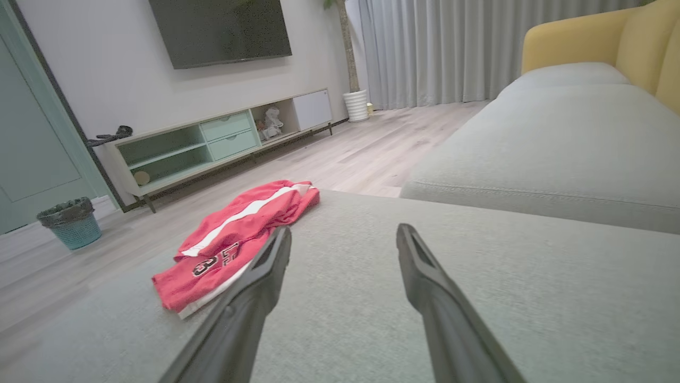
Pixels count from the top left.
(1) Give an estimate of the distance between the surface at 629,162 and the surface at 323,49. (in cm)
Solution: 336.3cm or so.
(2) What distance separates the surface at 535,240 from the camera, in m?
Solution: Maybe 0.264m.
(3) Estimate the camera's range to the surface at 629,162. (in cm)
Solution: 40.6cm or so.
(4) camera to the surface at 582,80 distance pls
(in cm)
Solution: Depth: 117.0cm.
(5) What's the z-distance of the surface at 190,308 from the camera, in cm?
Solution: 26.2cm.
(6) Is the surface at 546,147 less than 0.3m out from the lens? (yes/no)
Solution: No
